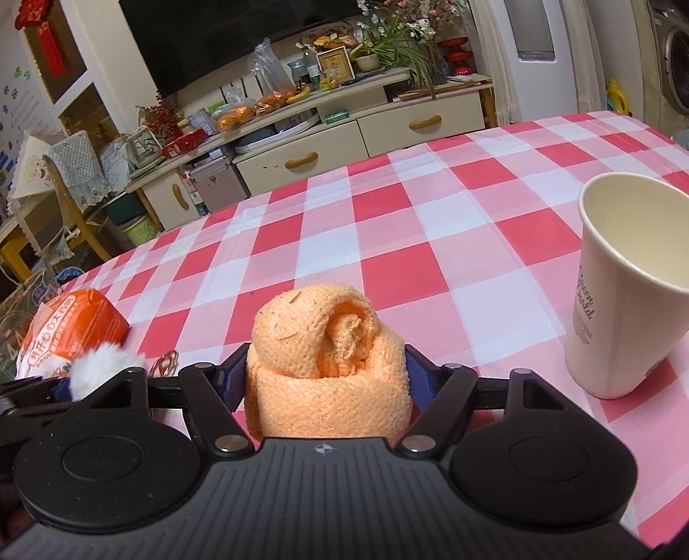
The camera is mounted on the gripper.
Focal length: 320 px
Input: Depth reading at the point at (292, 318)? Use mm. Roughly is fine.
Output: Depth: 103 mm.
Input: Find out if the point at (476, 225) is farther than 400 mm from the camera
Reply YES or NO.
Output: NO.
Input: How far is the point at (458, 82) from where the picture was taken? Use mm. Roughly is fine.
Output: About 1016 mm.
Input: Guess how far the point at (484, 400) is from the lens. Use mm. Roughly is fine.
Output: About 78 mm from the camera.
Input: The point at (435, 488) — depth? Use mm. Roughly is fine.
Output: The depth is 42 mm.
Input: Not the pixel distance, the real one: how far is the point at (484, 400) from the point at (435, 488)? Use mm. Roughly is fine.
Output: 45 mm or so.
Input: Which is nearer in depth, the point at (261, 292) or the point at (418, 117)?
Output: the point at (261, 292)
